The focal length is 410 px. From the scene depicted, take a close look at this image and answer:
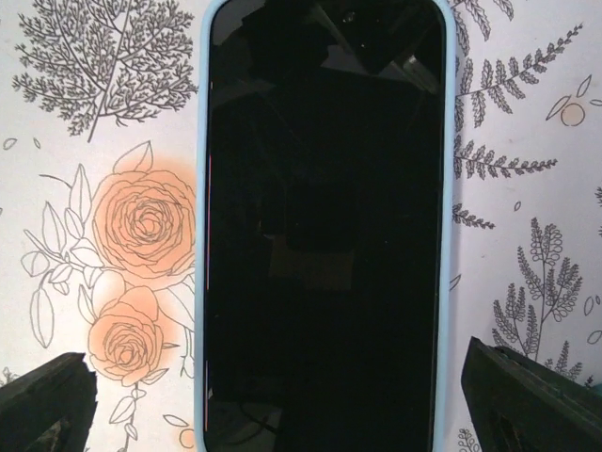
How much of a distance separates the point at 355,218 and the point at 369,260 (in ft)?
0.045

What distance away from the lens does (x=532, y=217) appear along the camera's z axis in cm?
13.3

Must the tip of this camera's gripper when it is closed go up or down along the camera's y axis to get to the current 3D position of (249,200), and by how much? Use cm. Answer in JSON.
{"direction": "up", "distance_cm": 4.3}

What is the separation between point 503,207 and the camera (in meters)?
0.133

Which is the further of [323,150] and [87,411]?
[323,150]

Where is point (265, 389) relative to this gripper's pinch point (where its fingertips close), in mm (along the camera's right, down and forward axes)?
(-8, 18, 36)

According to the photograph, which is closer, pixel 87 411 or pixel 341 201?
pixel 87 411

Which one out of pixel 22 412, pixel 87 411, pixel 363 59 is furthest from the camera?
pixel 363 59

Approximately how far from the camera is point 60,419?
80 mm

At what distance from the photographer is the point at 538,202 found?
0.436 feet

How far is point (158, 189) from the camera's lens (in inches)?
5.23

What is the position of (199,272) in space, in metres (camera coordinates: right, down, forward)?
(-0.033, 0.015, 0.130)

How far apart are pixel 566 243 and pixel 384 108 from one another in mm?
73

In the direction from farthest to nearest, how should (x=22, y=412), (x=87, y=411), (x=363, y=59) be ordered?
(x=363, y=59) → (x=87, y=411) → (x=22, y=412)

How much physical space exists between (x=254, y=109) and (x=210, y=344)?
0.077 m

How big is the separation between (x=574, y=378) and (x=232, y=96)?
0.142 meters

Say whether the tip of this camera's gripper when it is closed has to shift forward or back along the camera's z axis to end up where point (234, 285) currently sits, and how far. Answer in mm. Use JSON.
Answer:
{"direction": "forward", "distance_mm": 34}

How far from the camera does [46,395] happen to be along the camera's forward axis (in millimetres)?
76

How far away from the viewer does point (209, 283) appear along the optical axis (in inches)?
5.09

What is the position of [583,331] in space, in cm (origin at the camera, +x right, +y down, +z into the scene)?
(9.1, 3.4, 13.4)

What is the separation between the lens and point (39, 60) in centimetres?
13.2

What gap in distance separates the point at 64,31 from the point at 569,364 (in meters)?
0.200

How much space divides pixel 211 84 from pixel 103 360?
0.099 metres

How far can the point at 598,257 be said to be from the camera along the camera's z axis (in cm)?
13.3

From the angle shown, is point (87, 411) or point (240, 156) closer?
point (87, 411)

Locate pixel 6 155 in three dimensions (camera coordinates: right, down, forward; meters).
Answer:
(-0.101, -0.024, 0.132)

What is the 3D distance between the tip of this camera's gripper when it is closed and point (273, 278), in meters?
0.039
